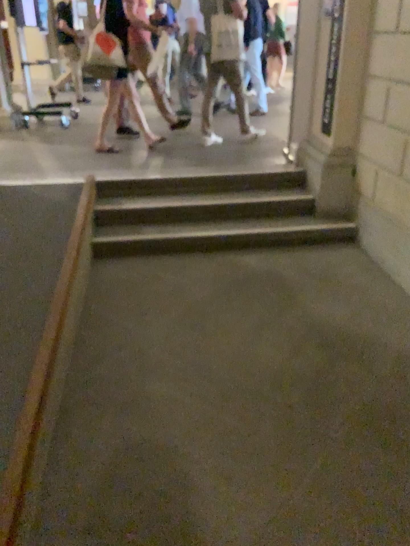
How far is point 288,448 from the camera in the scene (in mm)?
1875

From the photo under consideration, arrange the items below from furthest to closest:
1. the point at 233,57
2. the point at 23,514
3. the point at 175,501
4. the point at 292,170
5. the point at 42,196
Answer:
the point at 233,57 → the point at 292,170 → the point at 42,196 → the point at 175,501 → the point at 23,514

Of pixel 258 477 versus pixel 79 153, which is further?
pixel 79 153

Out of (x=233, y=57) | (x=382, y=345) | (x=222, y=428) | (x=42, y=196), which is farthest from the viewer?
(x=233, y=57)

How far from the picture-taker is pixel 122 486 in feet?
5.65

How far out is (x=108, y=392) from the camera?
2.18 metres

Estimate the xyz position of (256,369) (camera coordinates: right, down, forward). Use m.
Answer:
(0.26, 0.51, 2.32)

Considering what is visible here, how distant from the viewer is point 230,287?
10.0 feet

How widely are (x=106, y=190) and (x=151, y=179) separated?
1.28 ft

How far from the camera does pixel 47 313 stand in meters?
2.25

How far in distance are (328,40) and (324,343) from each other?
255cm

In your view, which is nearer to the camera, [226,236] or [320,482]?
[320,482]

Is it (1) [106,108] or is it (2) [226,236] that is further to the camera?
(1) [106,108]

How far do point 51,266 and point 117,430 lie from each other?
1.14 meters

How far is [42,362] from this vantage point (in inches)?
75.9

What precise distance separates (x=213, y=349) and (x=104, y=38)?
3.26 metres

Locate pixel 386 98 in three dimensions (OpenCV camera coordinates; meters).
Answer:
(1.20, -1.11, 3.04)

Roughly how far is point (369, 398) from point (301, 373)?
33 centimetres

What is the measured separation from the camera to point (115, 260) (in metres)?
3.43

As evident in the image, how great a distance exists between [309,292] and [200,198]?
54.7 inches

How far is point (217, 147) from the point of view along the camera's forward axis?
4.89m

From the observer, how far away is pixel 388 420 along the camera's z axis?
2004mm

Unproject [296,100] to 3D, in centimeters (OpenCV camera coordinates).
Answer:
(80, -145, 402)
